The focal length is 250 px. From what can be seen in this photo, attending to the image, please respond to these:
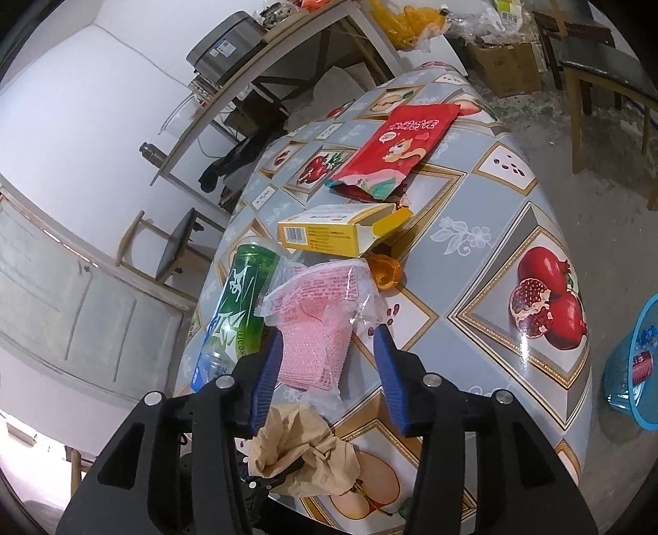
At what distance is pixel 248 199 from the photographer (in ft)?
1.882

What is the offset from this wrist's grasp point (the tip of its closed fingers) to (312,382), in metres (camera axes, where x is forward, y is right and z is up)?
(0.072, -0.012, -0.057)

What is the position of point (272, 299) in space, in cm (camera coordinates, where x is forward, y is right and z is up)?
(24.2, -5.1, -2.7)

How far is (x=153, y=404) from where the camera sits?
0.202ft

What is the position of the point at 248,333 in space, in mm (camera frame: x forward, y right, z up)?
(266, -86, -68)

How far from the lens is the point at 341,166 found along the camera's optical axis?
1.263 ft

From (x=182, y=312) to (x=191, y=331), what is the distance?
156.5cm

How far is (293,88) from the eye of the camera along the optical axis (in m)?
1.429

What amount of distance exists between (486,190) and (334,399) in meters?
0.244

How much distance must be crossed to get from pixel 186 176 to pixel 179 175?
0.153 ft

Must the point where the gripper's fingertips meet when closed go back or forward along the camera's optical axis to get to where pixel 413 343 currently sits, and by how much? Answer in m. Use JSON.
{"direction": "forward", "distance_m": 0.061}

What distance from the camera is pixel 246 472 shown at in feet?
0.547

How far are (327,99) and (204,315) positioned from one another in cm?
114.2

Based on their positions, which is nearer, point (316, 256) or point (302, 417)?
point (302, 417)

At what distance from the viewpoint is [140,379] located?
132.1cm

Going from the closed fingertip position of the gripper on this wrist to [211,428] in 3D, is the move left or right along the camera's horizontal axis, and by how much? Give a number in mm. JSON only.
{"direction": "left", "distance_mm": 33}

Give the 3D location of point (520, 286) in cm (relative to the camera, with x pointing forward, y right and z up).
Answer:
(14.8, 14.5, -1.1)

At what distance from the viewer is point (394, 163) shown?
29.8 centimetres

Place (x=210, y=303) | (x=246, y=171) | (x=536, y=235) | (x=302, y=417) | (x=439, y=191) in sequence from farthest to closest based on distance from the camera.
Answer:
(x=246, y=171), (x=210, y=303), (x=439, y=191), (x=302, y=417), (x=536, y=235)

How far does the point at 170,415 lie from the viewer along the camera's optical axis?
6.4 centimetres

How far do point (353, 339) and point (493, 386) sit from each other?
0.432ft

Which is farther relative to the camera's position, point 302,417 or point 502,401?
point 302,417

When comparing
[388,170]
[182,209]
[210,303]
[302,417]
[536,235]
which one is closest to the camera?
[536,235]

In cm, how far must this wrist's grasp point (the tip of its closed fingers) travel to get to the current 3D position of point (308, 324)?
9.8

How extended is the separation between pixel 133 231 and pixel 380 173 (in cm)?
161.0

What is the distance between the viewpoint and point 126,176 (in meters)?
1.187
